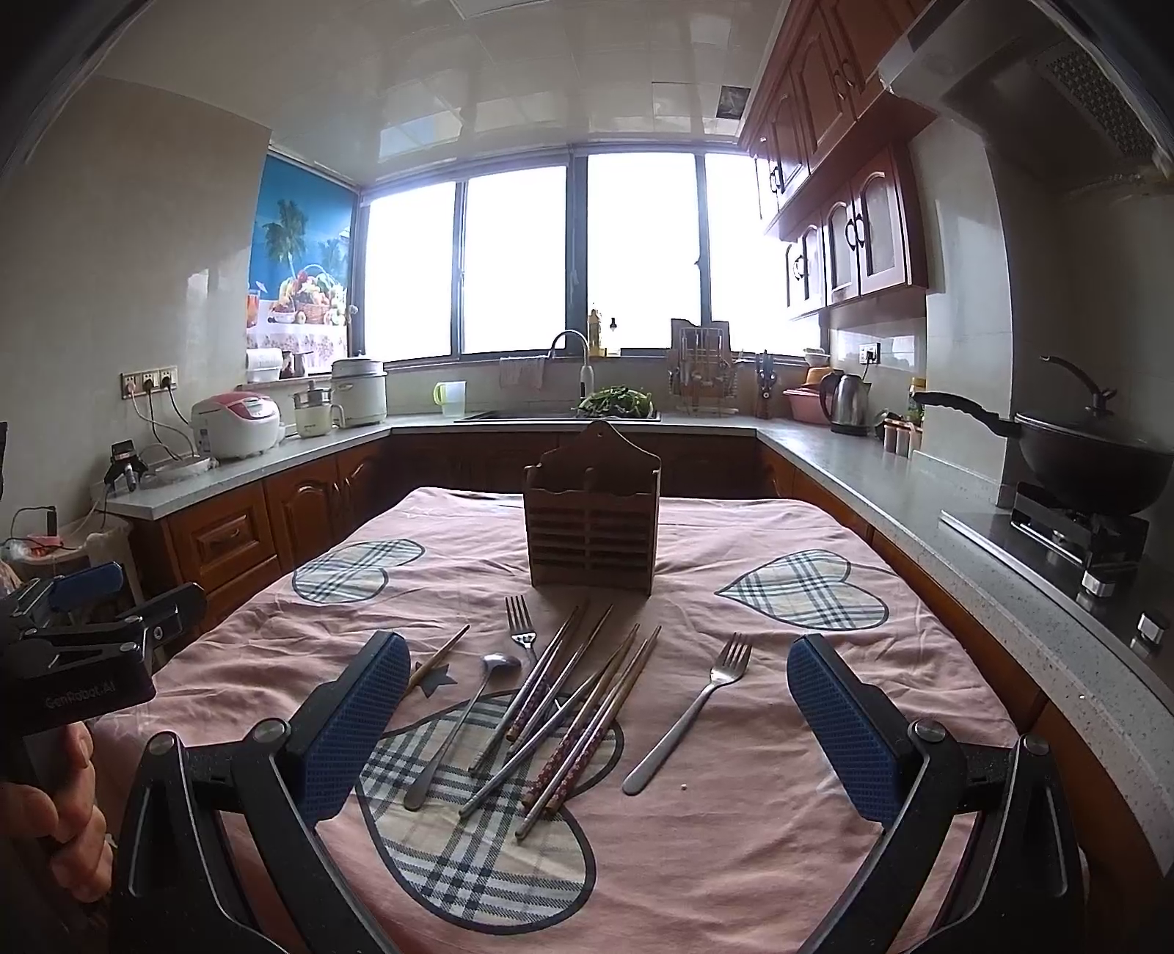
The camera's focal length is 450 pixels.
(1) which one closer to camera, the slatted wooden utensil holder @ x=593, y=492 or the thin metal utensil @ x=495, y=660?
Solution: The thin metal utensil.
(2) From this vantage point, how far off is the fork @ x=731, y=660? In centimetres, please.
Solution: 37.1 centimeters.
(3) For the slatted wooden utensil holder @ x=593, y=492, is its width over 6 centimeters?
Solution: Yes.
